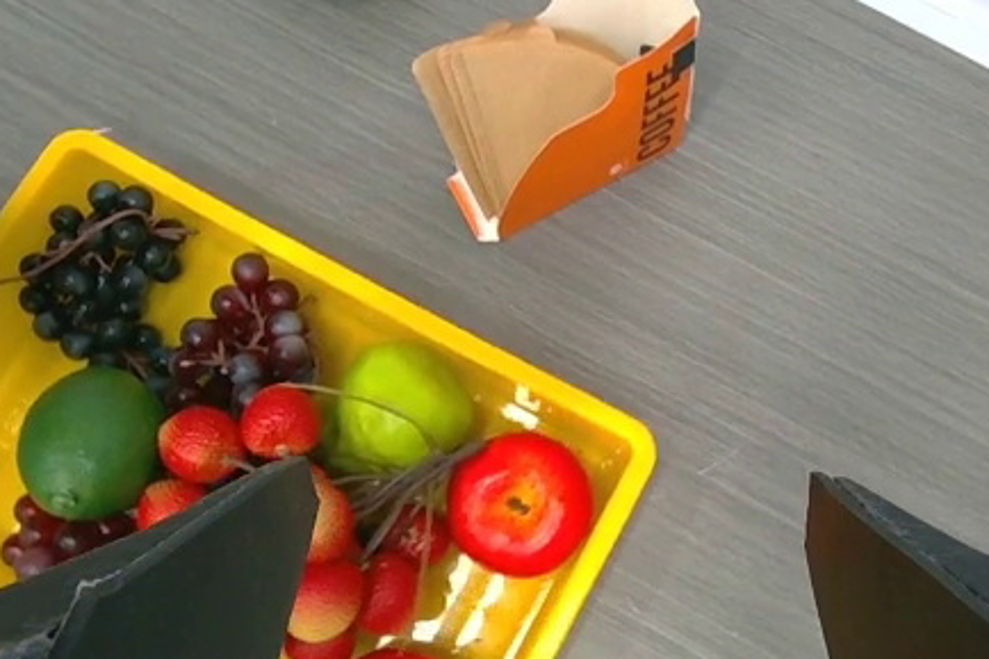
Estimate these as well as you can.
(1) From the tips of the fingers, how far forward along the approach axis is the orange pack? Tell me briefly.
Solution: About 35.7cm along the axis.
